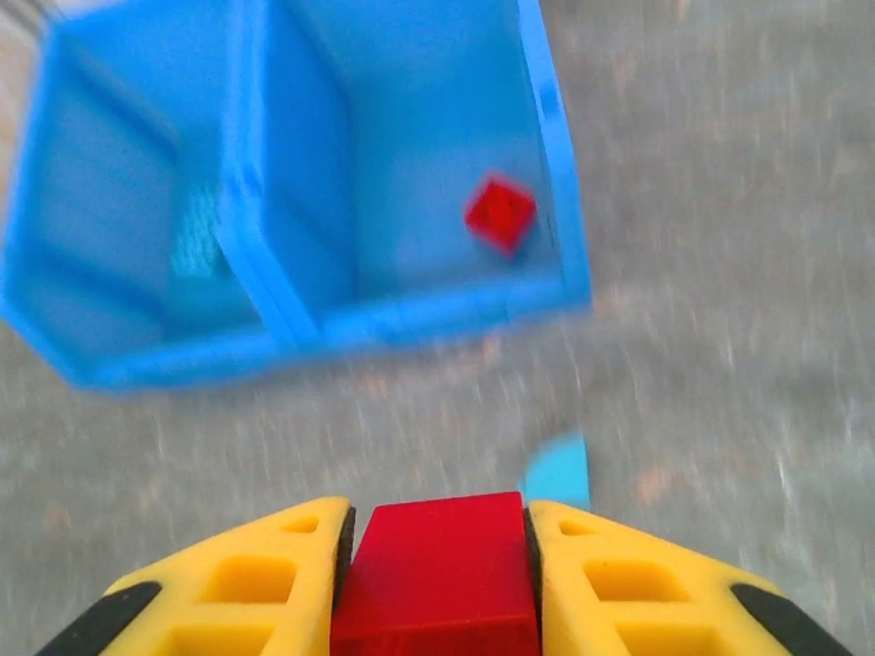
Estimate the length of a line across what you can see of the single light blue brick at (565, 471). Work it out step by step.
Actual size ~ 2.9 cm
Opposite edges: (525, 471), (588, 471)
Apparent size = 588 - 525 = 63 px
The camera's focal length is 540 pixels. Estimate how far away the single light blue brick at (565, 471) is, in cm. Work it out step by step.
Distance from the camera = focal length * actual size / apparent size = 540 * 2.9 / 63 = 24.9 cm
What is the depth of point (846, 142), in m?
0.298
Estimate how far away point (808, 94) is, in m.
0.312
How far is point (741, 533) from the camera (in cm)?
25.3
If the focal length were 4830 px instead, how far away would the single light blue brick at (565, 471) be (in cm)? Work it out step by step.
Distance from the camera = focal length * actual size / apparent size = 4830 * 2.9 / 63 = 222.3 cm
